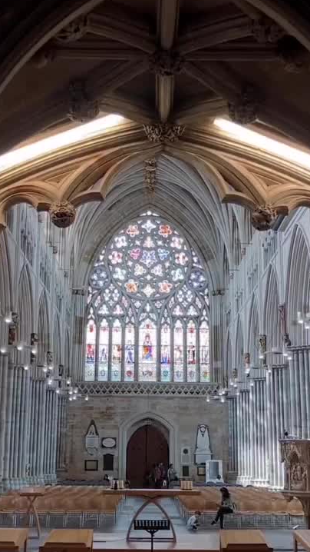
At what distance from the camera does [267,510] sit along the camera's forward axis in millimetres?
20071

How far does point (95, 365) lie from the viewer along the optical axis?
1663 inches

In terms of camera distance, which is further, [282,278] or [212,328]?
[212,328]

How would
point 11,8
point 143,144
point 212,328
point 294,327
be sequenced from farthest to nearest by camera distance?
point 212,328
point 294,327
point 143,144
point 11,8

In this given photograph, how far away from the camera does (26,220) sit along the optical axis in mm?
26589

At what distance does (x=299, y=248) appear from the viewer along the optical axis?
2436cm

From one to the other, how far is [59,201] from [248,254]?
23.0 metres

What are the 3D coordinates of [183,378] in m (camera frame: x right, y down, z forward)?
(1.47, 5.34, 42.04)

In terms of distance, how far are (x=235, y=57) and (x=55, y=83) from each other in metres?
2.11

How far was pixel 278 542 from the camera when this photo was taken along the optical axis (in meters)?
17.1

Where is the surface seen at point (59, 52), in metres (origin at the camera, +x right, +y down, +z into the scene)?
(-1.02, -2.37, 8.30)

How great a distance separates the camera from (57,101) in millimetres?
9163

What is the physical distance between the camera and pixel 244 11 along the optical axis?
798 centimetres

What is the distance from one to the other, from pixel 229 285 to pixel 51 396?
414 inches

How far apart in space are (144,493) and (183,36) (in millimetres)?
8146

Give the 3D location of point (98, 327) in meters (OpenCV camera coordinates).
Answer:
(-3.00, 2.69, 42.45)

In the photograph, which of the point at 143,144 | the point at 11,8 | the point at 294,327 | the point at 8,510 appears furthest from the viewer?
the point at 294,327

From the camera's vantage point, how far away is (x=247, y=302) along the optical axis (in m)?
33.7

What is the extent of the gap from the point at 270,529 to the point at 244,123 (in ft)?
44.8

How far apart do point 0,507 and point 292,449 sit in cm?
651

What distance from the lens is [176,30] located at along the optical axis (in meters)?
8.34

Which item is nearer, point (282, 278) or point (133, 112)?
point (133, 112)
